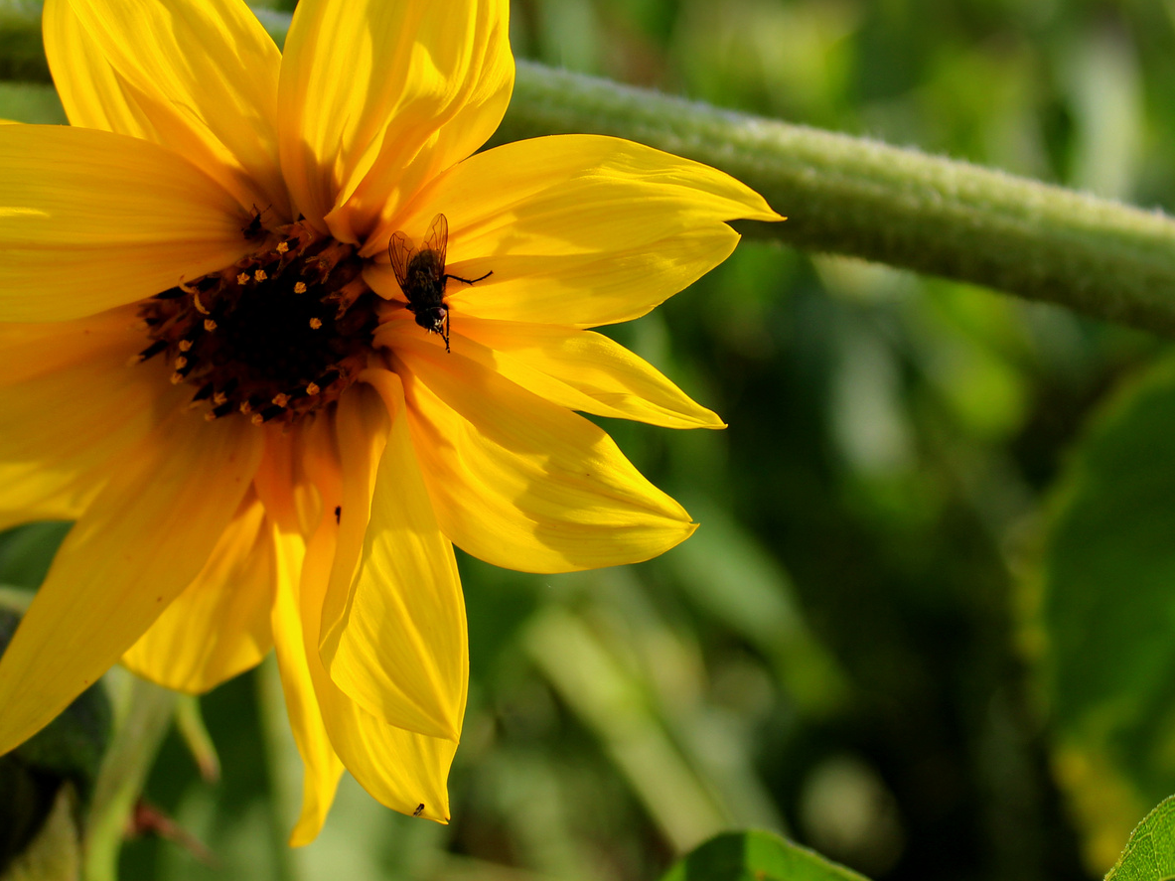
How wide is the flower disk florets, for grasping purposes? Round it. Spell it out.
Two centimetres.

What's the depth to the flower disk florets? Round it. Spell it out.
Nineteen centimetres.

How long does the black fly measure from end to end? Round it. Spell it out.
One centimetre.

